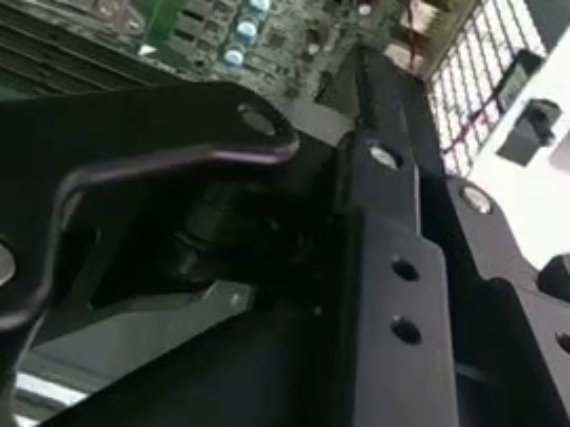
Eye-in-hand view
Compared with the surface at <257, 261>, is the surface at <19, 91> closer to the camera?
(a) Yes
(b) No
b
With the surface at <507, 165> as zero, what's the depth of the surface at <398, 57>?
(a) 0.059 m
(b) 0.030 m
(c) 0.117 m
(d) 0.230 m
c
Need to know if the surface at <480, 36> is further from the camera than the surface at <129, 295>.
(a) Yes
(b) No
a
